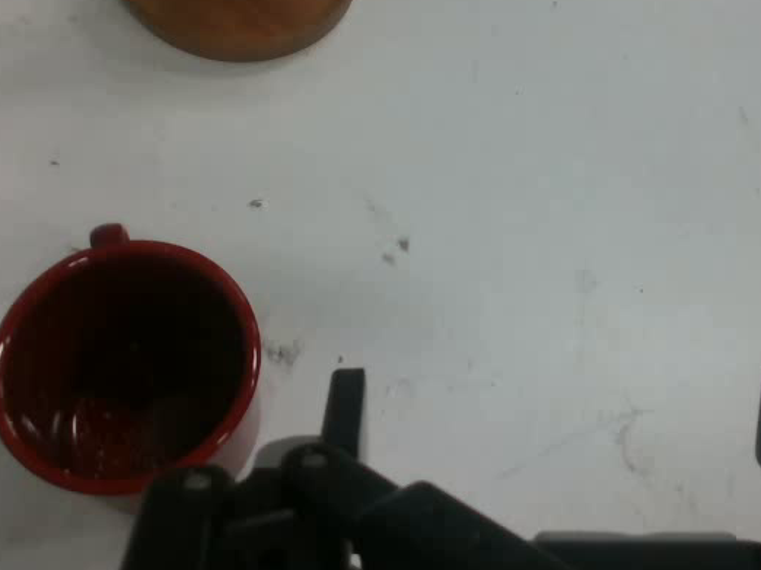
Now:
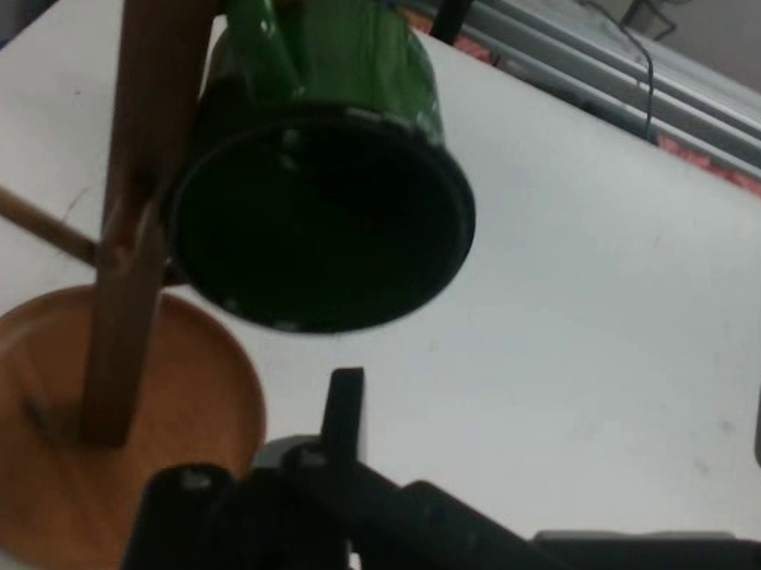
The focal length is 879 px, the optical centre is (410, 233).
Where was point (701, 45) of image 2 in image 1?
out of view
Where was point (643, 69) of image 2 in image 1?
out of view
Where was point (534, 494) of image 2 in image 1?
out of view
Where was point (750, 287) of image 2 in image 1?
out of view
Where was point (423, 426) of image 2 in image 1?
out of view
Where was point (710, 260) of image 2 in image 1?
out of view
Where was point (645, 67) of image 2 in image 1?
out of view
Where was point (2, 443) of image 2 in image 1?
out of view
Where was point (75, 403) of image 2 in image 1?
out of view
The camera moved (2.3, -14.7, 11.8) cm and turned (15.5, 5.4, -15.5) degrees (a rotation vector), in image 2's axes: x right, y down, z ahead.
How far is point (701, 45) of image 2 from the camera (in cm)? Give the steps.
Match in image 1: out of view, so can't triangulate
Estimated depth ≈ 111.2 cm
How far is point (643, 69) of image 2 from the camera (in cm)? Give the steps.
Match in image 1: out of view, so can't triangulate
Estimated depth ≈ 91.5 cm
